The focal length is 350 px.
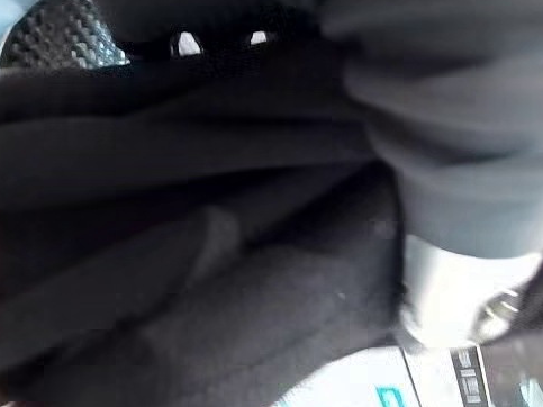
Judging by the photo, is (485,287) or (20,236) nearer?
(485,287)

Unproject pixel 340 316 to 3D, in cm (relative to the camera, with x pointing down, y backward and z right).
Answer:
(2.8, -8.4, 1.7)

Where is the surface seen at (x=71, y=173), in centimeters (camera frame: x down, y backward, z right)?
(-0.8, -9.3, -5.3)

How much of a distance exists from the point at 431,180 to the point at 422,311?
4.1 centimetres

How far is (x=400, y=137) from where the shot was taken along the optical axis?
0.067m

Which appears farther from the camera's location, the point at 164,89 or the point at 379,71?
the point at 164,89

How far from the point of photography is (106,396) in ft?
0.277

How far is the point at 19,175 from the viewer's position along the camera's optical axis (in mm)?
94

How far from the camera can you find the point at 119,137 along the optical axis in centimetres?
9.5

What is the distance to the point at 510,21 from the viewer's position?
59mm

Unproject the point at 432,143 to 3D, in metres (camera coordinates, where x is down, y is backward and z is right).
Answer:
(-0.010, -0.062, 0.028)

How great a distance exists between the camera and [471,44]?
0.065 metres

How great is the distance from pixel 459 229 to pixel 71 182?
9.4 centimetres

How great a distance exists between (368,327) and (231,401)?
43 millimetres

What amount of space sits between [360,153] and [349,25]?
2.9cm

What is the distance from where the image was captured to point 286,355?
2.86 inches

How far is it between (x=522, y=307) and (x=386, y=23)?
0.224ft

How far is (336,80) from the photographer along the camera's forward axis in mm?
92

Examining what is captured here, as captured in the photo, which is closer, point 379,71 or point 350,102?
point 379,71

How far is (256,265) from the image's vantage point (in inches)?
3.23

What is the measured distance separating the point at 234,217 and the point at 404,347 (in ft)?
0.225
